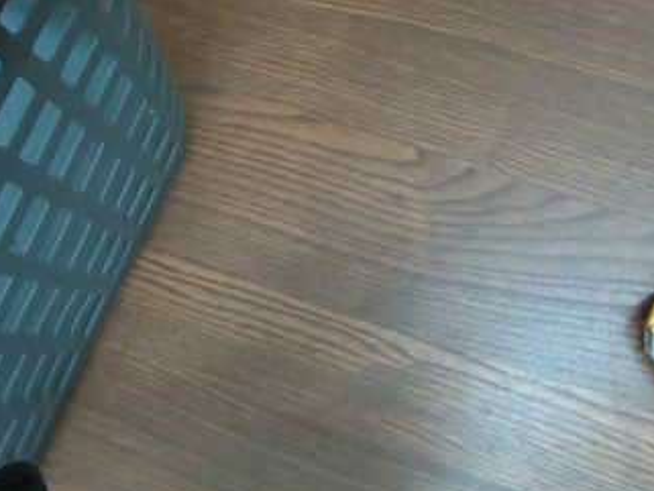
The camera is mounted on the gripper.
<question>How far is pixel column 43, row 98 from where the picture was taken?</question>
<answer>~26.9cm.</answer>
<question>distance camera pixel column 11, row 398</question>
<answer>~35.3cm.</answer>
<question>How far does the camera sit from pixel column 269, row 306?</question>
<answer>~44.5cm.</answer>
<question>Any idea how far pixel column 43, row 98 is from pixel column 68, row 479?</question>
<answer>~27.7cm.</answer>
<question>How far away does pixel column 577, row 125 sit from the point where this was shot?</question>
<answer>~44.3cm.</answer>
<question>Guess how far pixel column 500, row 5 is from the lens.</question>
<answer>~46.7cm.</answer>
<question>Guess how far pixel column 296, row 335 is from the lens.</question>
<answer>~43.9cm.</answer>
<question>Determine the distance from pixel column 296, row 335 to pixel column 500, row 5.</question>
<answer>~27.3cm.</answer>
